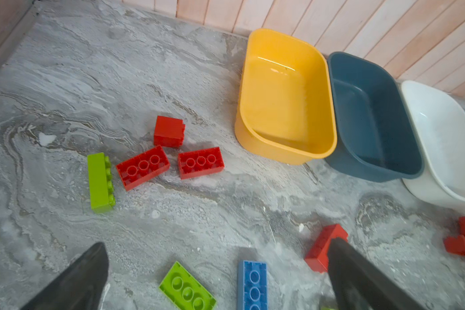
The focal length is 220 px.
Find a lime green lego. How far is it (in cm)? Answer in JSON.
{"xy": [100, 181], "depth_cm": 27.0}
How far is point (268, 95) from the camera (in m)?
0.442
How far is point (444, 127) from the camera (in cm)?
49.5
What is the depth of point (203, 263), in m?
0.285
